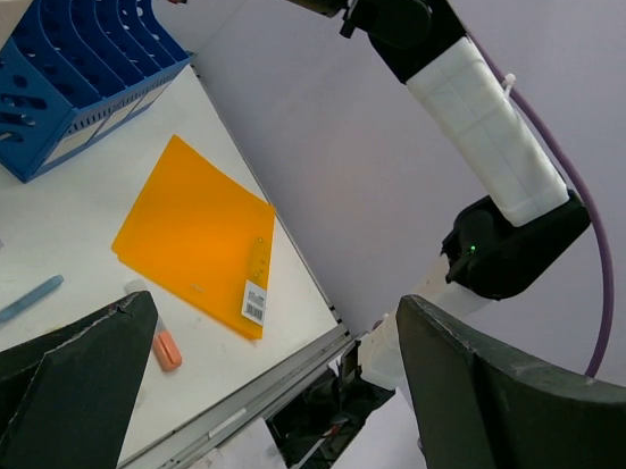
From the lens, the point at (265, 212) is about 86 centimetres away.
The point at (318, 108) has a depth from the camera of 93 centimetres.
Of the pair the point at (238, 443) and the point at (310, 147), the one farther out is the point at (310, 147).
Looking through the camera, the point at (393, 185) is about 88 centimetres away.
